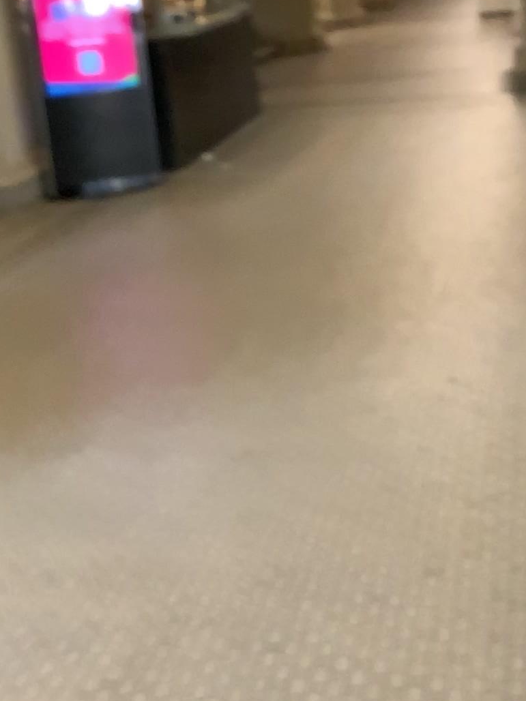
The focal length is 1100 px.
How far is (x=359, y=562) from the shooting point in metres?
2.71

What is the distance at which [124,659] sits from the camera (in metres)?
2.44

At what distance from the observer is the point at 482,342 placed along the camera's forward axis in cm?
398

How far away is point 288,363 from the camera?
398cm

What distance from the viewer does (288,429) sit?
11.4 feet

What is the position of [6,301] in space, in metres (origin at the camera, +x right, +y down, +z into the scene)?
(-1.16, -0.22, 4.98)

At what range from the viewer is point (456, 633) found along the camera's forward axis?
2414 millimetres

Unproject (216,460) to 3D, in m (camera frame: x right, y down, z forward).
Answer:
(-0.14, 0.32, 3.31)

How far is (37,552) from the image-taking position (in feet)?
9.50

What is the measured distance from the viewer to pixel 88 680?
7.83 feet

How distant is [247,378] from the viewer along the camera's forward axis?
3885mm
